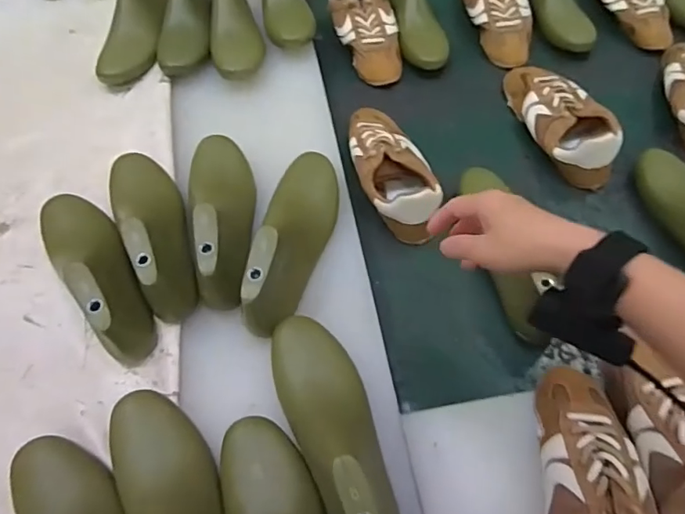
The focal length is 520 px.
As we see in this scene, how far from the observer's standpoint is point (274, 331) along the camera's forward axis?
1.798ft

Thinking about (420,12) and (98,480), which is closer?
(98,480)

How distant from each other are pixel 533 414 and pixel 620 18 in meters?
0.741

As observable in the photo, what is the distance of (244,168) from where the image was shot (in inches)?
27.11

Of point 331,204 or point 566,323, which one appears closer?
point 566,323

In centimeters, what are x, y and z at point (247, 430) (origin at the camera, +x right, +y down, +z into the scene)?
(-8.8, 16.2, 48.9)

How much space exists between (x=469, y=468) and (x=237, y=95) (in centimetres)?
58.7

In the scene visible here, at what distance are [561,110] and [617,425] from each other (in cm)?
45.9

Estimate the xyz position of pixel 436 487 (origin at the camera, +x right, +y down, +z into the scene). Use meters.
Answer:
(0.089, 0.218, 0.494)

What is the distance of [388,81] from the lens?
33.46 inches

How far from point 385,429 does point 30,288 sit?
45.4cm

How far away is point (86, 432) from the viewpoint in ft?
1.713

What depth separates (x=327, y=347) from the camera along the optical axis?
535mm

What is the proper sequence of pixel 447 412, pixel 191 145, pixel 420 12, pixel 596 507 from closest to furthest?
pixel 596 507
pixel 447 412
pixel 191 145
pixel 420 12

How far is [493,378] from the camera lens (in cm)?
60.6

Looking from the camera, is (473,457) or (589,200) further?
(589,200)

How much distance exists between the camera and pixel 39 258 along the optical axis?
647mm

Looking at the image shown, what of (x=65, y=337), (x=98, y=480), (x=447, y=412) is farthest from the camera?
(x=65, y=337)

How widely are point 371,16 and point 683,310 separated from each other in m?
0.745

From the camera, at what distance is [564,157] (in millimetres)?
708

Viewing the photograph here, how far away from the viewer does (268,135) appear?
2.383 ft

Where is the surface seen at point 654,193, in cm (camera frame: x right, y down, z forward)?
(40.2, -8.1, 67.3)

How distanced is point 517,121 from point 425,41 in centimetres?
21.2
